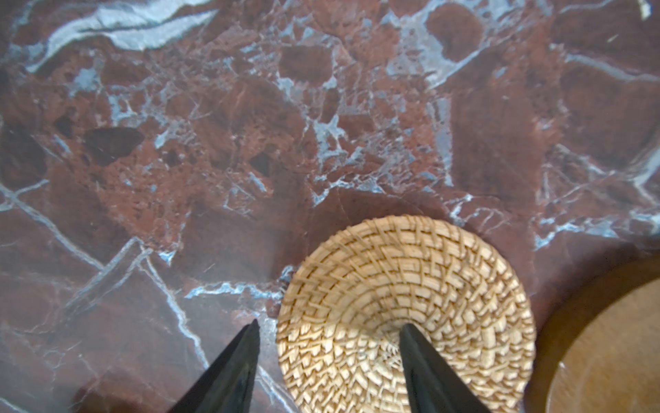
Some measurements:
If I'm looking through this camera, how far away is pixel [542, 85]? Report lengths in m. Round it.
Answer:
0.08 metres
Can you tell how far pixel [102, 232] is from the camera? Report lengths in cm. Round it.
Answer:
11 centimetres
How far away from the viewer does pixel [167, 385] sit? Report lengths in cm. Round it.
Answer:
12 centimetres
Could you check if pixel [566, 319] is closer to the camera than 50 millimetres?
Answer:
no
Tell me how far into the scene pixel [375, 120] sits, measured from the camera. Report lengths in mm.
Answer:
90 millimetres
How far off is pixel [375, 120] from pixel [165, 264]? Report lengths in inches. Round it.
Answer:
4 inches
